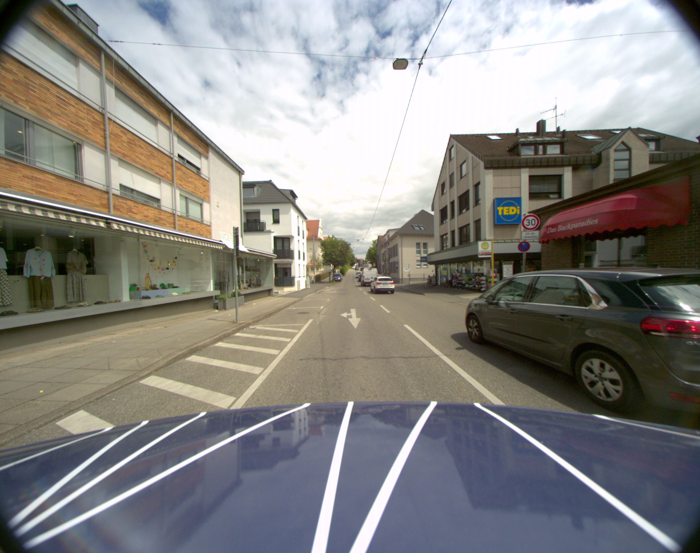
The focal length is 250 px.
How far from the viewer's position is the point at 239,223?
1917 centimetres

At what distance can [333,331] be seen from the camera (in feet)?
25.7

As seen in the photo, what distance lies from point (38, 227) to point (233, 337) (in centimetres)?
468

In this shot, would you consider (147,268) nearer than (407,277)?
Yes

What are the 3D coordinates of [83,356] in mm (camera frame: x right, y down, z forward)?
(-5632, 1628, 5167)

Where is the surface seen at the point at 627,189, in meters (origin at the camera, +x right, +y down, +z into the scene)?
(7.76, -2.52, 6.90)

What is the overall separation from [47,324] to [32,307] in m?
0.97

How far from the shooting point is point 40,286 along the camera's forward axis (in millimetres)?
5752

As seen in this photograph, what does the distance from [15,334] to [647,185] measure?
48.2 ft

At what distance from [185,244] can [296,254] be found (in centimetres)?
1930

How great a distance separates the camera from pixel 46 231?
5.48 m

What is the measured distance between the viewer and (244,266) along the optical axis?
52.1ft

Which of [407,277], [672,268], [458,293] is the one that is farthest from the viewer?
[407,277]

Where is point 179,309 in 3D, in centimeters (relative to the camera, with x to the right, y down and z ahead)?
(-659, 116, 945)

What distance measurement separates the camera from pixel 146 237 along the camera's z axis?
23.9 ft

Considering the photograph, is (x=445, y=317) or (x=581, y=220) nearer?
(x=581, y=220)

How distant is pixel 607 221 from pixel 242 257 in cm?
1544

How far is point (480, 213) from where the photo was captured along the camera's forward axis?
20.1 metres

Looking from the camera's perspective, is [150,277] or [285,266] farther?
[285,266]

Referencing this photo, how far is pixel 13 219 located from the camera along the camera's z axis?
4.43 m

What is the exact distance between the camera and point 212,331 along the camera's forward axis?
7564mm

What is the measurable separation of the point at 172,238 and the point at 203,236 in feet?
22.9

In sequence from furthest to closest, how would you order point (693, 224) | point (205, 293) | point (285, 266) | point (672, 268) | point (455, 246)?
point (285, 266)
point (455, 246)
point (205, 293)
point (672, 268)
point (693, 224)
